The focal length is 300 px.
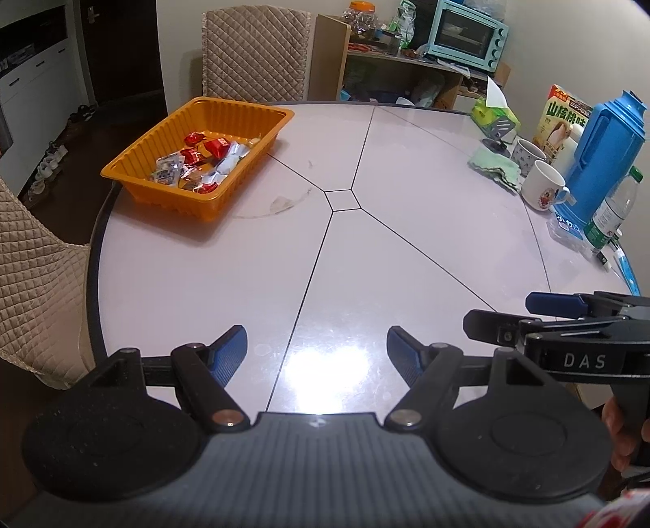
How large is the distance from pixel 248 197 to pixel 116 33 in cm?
291.4

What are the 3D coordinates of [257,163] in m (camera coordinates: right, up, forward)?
(-0.100, 0.157, 0.489)

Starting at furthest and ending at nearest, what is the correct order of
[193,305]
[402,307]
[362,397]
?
[402,307]
[193,305]
[362,397]

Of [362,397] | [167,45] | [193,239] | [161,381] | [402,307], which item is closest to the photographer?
[161,381]

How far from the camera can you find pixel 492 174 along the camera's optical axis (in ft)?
1.826

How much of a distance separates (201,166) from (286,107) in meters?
0.298

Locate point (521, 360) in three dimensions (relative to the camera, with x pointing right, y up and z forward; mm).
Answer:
(66, -34, 78)

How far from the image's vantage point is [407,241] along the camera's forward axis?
416 mm

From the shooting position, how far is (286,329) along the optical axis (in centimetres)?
31.5

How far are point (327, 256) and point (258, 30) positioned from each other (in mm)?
1074

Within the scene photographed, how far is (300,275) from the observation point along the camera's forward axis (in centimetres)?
36.0

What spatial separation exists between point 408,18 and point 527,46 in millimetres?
593

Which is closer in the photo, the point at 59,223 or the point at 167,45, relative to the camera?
the point at 167,45

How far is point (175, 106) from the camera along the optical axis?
1283mm

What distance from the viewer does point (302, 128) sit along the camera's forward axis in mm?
587

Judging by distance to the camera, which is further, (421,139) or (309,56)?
(309,56)

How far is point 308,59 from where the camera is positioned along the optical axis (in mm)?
1287

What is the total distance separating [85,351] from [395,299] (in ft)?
1.252

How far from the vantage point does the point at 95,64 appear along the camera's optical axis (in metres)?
1.871

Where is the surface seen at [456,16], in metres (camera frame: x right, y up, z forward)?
(0.617, 1.064, 0.908)

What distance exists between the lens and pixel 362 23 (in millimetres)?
1001

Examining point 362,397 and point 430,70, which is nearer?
point 362,397

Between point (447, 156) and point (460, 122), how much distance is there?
0.857 feet
